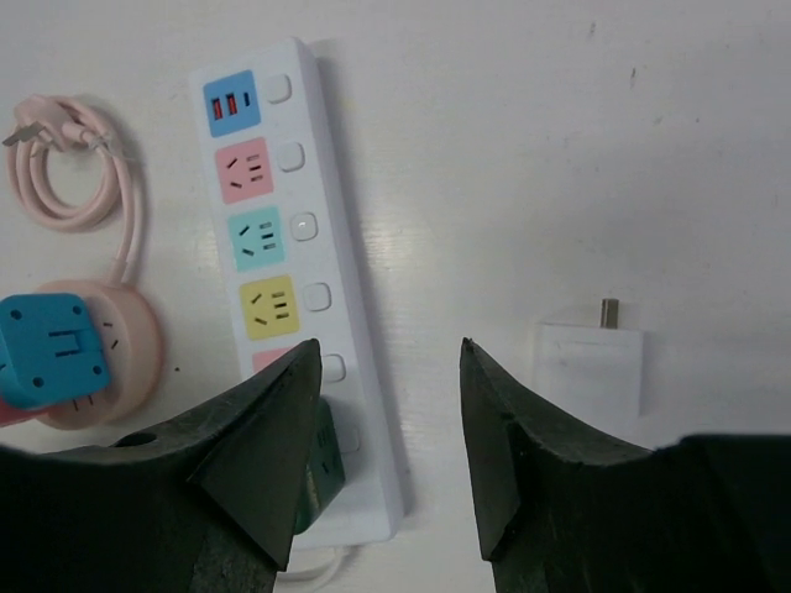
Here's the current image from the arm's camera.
For the dark green cube adapter and the white power strip, which is farther from the gripper's fingertips? -> The white power strip.
Horizontally in the image, is the white plug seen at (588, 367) on the left or the right of the white power strip? -> Right.
Toward the white plug, does the dark green cube adapter need to move up or down in the image? -> Up.
